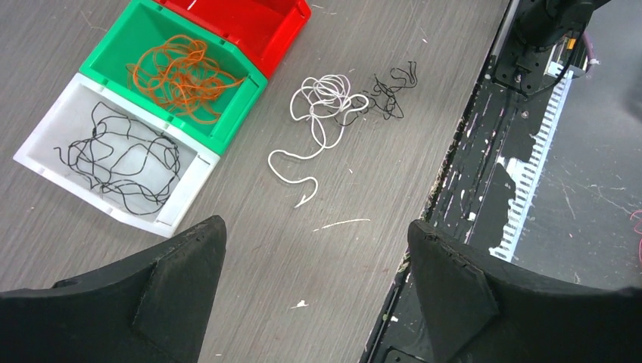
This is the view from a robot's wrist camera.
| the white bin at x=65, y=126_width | 119 mm |
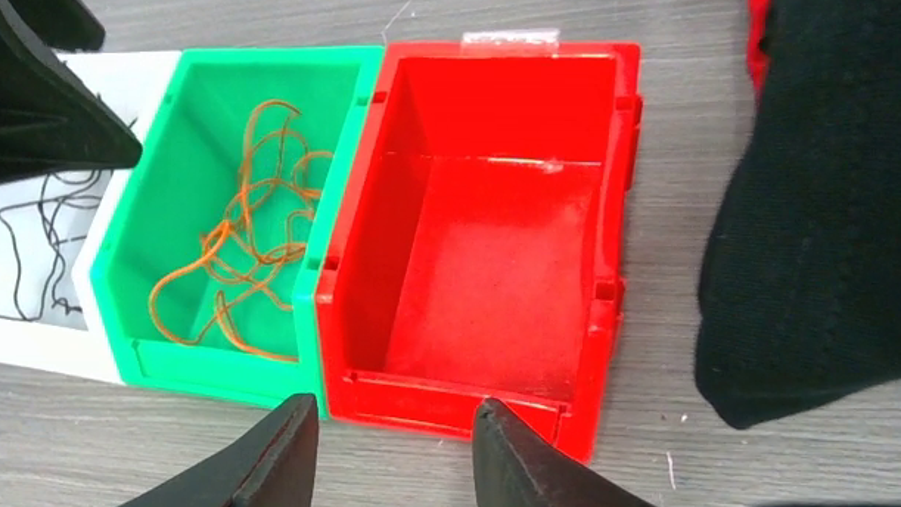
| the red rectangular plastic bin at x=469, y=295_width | 120 mm |
